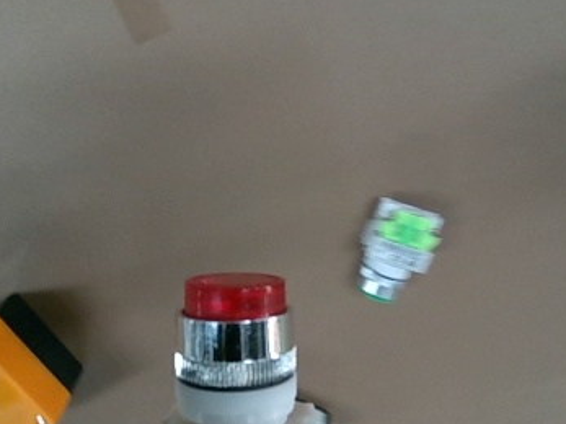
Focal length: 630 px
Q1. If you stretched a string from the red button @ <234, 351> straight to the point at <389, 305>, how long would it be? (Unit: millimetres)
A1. about 299 mm

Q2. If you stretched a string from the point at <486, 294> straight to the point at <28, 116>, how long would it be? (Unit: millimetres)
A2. about 320 mm

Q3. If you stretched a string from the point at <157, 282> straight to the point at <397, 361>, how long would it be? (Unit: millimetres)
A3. about 178 mm

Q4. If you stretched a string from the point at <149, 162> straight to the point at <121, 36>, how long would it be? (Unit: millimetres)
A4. about 77 mm

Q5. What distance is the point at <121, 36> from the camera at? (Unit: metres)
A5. about 0.371 m

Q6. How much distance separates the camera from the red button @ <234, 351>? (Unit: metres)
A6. about 0.150 m

